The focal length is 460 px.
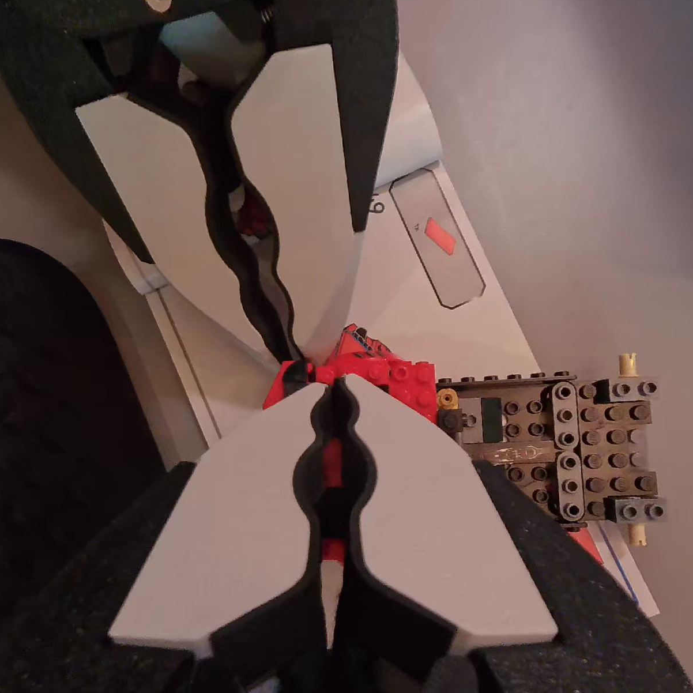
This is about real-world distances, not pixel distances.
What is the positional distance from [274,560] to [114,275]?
162mm

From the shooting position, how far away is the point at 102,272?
195mm

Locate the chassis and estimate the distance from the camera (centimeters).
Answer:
[565, 454], 15.8 centimeters

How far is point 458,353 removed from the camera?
7.03 inches

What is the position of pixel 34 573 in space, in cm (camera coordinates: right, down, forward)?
(-11.2, 8.2, 15.2)

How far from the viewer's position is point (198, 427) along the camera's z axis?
0.589 ft

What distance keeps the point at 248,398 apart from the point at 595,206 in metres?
0.151

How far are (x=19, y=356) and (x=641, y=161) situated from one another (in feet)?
0.799

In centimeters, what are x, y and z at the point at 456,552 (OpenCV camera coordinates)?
(1.8, 3.4, 7.1)

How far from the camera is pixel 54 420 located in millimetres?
164

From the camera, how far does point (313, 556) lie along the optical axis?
7.0cm

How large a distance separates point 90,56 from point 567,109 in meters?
0.166

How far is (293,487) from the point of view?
8.5cm

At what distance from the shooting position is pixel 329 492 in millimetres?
151

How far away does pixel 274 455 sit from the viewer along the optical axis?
3.70 inches
